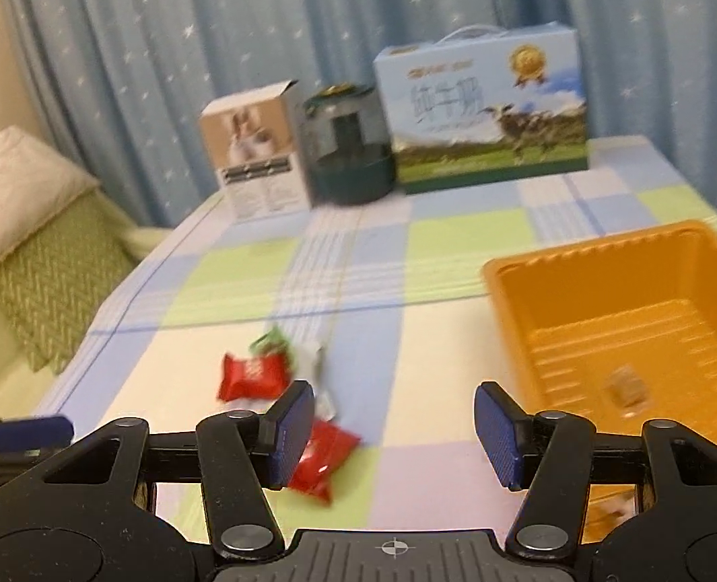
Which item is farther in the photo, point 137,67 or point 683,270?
point 137,67

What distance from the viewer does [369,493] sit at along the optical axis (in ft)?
1.076

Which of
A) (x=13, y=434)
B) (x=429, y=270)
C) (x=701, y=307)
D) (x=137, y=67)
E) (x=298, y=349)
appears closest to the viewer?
(x=13, y=434)

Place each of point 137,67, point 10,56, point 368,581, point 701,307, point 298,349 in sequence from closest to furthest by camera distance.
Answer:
point 368,581, point 701,307, point 298,349, point 137,67, point 10,56

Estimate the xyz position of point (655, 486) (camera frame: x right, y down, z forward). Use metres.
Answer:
(0.045, 0.031, 0.064)

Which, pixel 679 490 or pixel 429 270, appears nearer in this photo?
pixel 679 490

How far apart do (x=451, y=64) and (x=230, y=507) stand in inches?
25.62

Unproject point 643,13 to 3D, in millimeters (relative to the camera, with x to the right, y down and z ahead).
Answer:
(464, -457, 641)

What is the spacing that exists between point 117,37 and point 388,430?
1334mm

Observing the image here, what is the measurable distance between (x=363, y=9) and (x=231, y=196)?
0.454 m

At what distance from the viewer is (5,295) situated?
110.4 cm

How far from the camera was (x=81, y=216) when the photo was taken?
126.0cm

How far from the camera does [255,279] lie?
0.615 metres

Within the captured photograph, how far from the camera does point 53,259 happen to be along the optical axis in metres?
1.175

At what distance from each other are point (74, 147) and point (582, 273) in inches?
63.19

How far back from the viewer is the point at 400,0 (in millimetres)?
866

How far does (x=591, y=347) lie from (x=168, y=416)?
38.0cm

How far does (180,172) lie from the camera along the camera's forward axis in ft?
4.499

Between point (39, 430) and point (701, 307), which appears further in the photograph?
point (701, 307)

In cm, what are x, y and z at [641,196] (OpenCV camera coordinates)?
(35.4, -11.7, 55.5)

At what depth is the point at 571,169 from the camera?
25.87 inches

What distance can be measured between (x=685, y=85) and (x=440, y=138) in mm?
452

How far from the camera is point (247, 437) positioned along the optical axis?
9.8 cm
